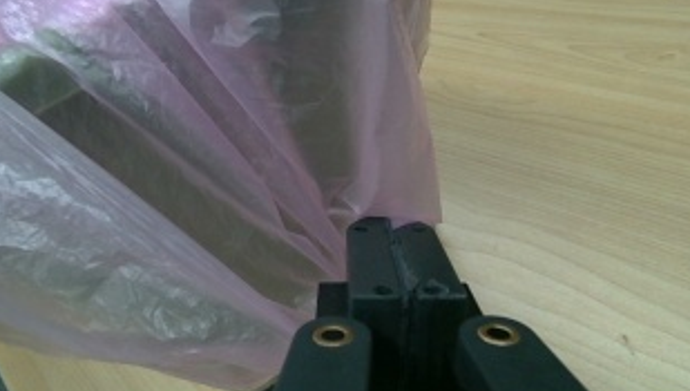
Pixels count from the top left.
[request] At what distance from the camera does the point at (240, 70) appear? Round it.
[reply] 10 centimeters
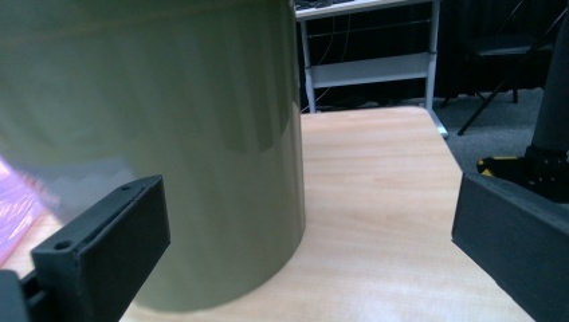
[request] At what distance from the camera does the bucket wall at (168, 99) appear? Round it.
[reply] 13 centimeters
